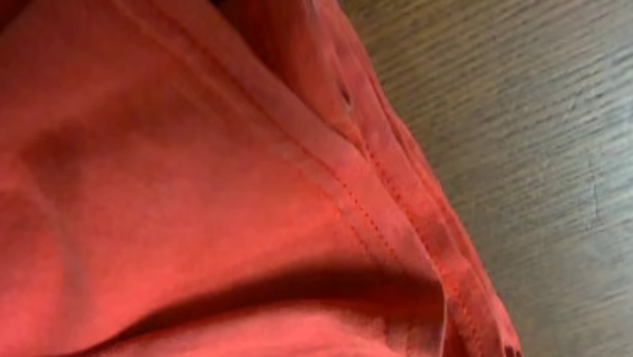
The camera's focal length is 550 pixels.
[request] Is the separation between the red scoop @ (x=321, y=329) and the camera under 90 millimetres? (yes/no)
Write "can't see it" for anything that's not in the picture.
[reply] can't see it
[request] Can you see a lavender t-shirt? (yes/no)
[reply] no
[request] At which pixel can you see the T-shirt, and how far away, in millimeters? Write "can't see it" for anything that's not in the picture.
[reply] (x=187, y=246), 167 millimetres
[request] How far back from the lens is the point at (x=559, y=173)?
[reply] 152 millimetres
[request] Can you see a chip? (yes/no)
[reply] no
